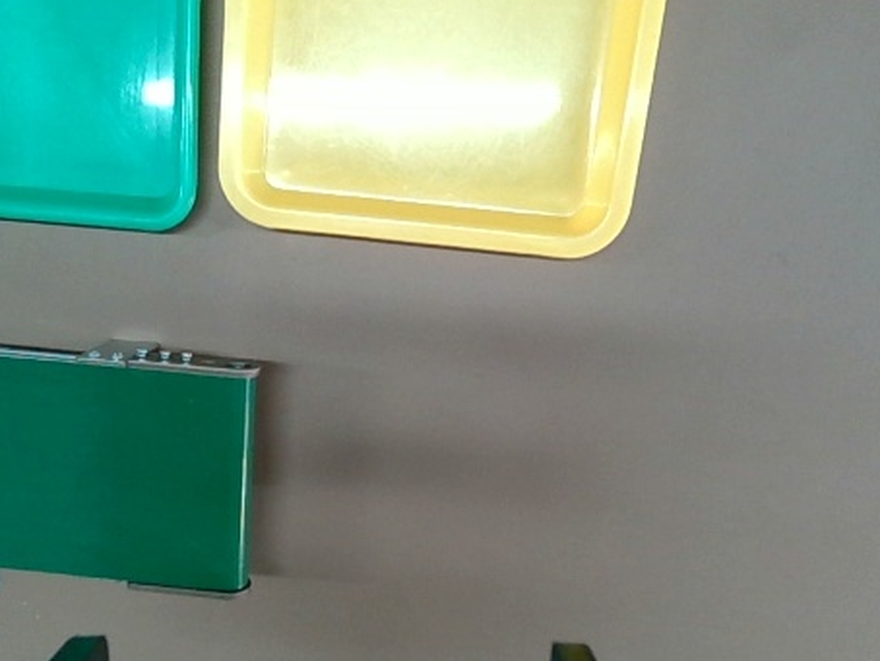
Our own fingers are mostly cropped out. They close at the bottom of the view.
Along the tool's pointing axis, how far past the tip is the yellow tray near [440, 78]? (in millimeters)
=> 352 millimeters ahead.
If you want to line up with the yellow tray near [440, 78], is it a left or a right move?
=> Pretty sure it's right.
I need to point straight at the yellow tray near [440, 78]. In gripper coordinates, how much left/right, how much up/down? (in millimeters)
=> The gripper should go 50 millimeters right and 222 millimeters up.
